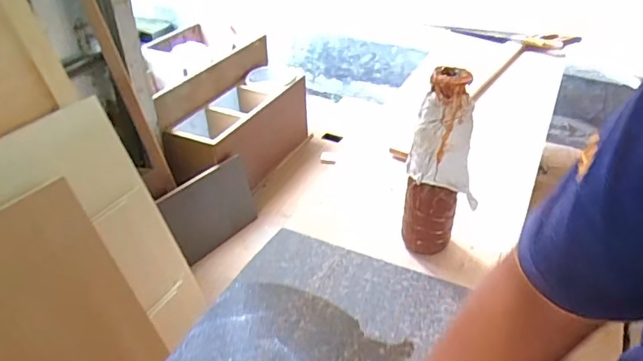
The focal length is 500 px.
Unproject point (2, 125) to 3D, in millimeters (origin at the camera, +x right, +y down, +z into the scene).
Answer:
(-765, -132, 1210)

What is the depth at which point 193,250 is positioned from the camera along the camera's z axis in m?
1.803

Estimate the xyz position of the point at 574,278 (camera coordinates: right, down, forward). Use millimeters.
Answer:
(159, 62, 318)

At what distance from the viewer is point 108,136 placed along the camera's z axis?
4.427ft

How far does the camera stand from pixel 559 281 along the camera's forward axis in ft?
1.062

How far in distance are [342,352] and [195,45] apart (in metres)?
1.907

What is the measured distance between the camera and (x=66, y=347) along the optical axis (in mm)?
1154

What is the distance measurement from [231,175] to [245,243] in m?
0.263

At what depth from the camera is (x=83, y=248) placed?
116.8 centimetres

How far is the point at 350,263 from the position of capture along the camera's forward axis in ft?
2.742

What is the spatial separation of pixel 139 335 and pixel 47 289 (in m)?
0.252

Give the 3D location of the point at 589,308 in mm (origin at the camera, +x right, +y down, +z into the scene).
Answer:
(174, 84, 329)

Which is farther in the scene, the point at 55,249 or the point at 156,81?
the point at 156,81

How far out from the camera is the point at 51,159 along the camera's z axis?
4.129 feet

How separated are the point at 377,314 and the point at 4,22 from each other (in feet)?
3.504

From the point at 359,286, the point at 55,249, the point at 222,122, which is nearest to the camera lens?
the point at 359,286

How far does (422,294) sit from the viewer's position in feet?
2.573

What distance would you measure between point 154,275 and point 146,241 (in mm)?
98

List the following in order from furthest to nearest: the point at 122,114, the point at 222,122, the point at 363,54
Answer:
the point at 363,54
the point at 222,122
the point at 122,114

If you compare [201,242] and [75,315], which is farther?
[201,242]

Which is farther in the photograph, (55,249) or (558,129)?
(558,129)

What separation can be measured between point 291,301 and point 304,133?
1.659m

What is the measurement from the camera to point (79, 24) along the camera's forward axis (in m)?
1.542
